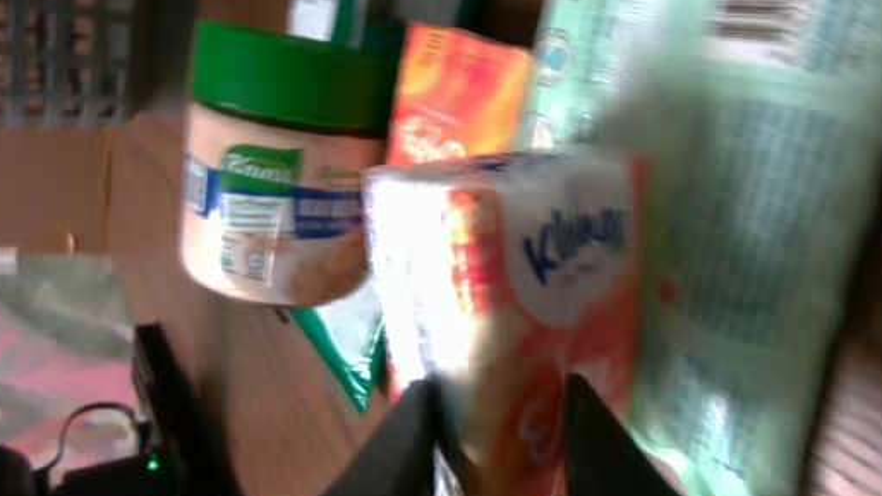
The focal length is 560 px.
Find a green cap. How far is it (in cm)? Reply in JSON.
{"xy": [302, 81], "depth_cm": 16.2}
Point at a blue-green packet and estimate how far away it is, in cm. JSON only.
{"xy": [742, 31], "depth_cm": 9.6}
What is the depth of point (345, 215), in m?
0.179
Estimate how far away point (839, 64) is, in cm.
8.6
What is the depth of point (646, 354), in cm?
11.2
